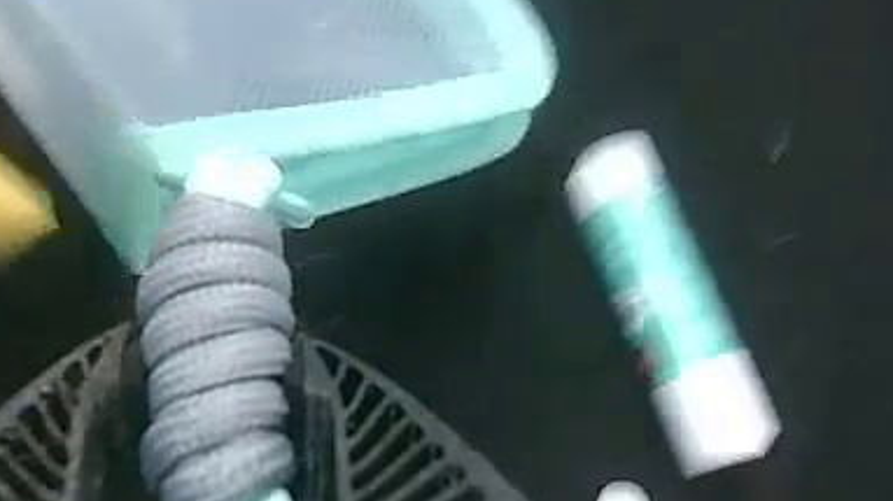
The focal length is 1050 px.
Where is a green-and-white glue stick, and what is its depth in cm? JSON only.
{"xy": [709, 392], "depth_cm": 23.5}
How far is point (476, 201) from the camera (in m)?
0.251
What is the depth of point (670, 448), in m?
0.237
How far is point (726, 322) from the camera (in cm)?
25.7
